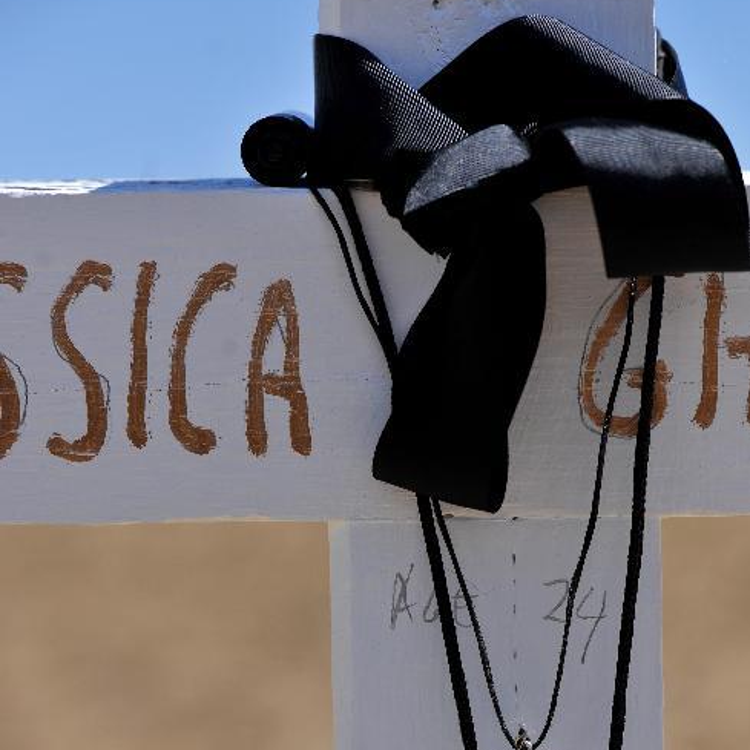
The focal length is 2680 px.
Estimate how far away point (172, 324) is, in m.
0.715
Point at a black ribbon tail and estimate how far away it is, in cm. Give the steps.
Position in the image: (468, 365)
Opposite edges: (428, 491), (517, 206)
Size in the image = sqrt((517 - 428)^2 + (491 - 206)^2) = 299 px
Physical size: about 7.8 cm
Distance from the camera = focal length * physical size / size in the image = 2680 * 7.8 / 299 = 69.9 cm
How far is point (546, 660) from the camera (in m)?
0.728
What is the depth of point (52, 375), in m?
0.715
